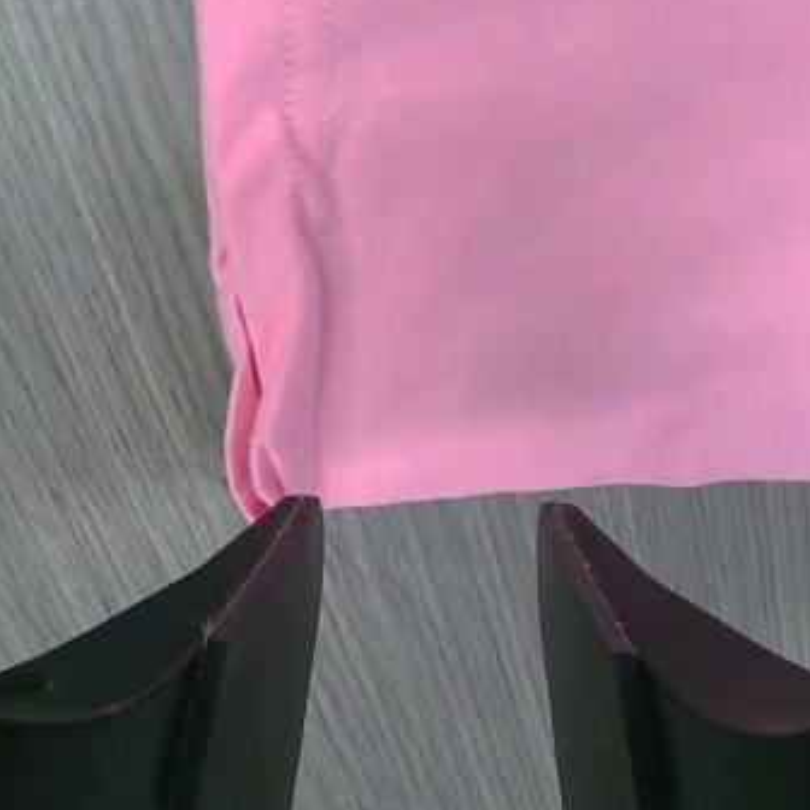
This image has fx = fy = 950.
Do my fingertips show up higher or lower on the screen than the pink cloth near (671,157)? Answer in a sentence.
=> The fingertips are lower in the image.
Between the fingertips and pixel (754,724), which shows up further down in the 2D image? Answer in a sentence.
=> Pixel (754,724) is further down in the 2D image.
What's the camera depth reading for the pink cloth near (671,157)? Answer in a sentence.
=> The distance between the lens and the pink cloth near (671,157) is 17 centimetres.
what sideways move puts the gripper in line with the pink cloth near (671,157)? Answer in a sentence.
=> To be in line with the pink cloth near (671,157), the fingertips should slide 4 centimetres to the right.
